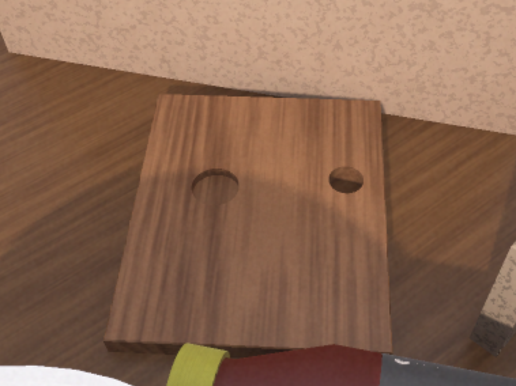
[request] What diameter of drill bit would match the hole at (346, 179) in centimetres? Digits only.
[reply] 1.4
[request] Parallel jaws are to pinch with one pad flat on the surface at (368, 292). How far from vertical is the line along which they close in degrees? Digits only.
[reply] 0
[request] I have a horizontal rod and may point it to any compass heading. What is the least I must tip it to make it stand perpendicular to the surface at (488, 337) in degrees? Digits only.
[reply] 0
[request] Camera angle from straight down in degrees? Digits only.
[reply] 39
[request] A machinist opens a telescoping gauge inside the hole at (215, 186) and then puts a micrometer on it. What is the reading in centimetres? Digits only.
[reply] 1.9
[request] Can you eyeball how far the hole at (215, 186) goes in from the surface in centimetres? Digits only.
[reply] 0.4
